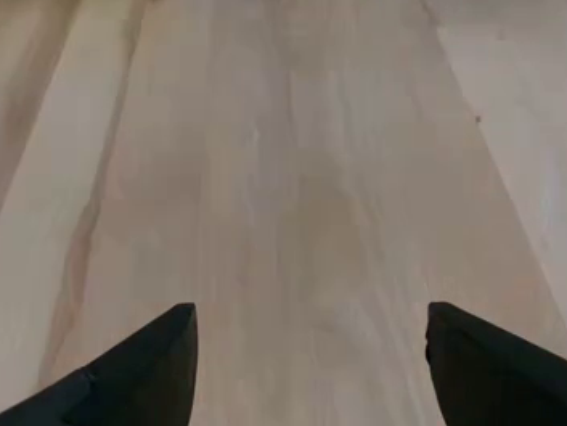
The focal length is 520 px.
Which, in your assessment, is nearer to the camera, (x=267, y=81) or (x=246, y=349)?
(x=246, y=349)

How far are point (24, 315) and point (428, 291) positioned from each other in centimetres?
15.7

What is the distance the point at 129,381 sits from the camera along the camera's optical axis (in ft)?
0.225

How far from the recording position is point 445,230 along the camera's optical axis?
22.3 centimetres

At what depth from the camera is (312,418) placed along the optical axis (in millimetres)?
170

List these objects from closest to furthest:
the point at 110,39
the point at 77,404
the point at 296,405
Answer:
the point at 77,404, the point at 296,405, the point at 110,39

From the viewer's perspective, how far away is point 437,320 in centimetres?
10.0

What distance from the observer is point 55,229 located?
224mm

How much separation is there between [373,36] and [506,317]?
197 millimetres

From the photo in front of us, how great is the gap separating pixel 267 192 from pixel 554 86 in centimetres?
17.2

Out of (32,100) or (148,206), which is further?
(32,100)

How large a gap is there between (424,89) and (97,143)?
0.176m

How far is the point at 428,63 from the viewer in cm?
30.3

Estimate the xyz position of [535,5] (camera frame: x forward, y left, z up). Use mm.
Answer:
(346, -161, 133)

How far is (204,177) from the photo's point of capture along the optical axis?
24.4cm

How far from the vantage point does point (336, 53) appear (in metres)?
0.311

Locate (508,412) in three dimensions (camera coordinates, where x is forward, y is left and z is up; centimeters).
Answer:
(7.6, -3.3, -2.9)

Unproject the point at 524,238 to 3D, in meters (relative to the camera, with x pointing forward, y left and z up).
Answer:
(0.219, -0.099, -0.011)

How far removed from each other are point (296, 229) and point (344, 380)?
6.9 cm

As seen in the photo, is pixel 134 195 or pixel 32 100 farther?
pixel 32 100

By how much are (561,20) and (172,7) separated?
9.76 inches

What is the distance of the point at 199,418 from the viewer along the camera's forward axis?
169mm

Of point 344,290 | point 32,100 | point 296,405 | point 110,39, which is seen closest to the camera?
point 296,405
